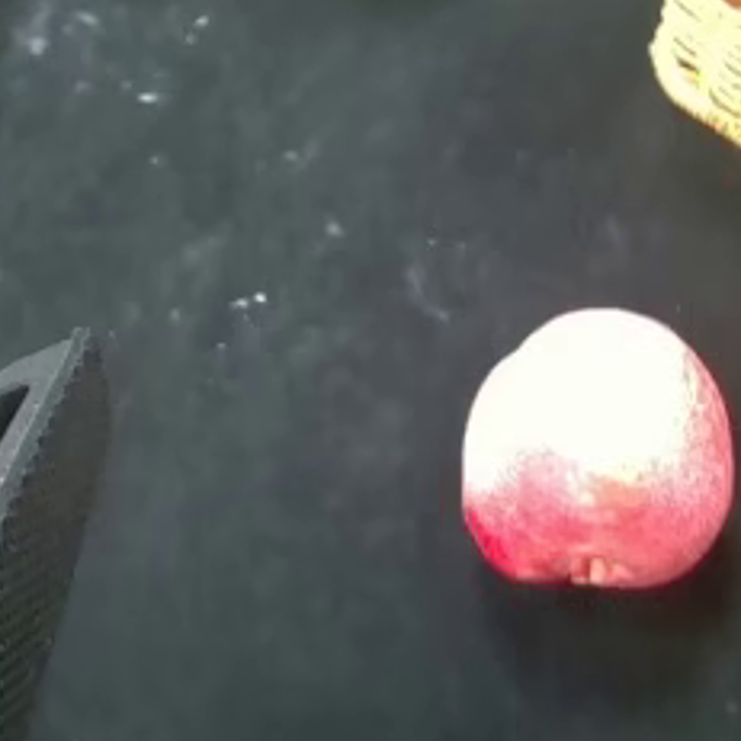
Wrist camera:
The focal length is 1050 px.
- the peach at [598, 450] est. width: 2.6 inches
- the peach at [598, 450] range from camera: 9.4 inches
